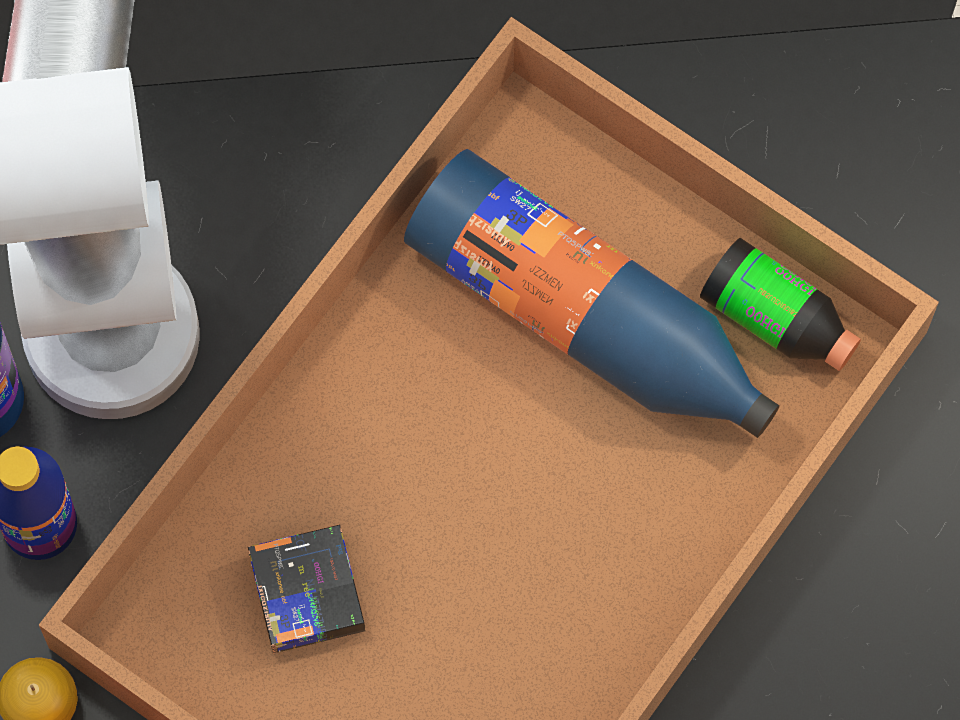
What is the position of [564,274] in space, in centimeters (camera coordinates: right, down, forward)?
(6.4, -6.5, 284.6)

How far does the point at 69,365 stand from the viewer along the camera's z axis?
287.9 centimetres

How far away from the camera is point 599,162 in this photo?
2.967 meters

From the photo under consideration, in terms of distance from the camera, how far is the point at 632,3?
3.268 metres

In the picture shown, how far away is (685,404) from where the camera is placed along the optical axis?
9.338ft

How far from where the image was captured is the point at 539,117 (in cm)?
297.8

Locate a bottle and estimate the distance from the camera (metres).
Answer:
(778, 306), 2.874 metres

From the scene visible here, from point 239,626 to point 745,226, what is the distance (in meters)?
0.507

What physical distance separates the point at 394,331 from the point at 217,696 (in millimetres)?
319

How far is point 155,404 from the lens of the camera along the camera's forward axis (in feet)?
9.503

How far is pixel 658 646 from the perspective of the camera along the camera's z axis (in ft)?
9.344

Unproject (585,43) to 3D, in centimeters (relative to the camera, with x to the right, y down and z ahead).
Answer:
(9.4, -28.2, 334.5)

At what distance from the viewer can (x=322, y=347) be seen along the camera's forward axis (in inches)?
114.90

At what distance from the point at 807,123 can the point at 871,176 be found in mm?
67

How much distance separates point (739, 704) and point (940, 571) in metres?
0.187
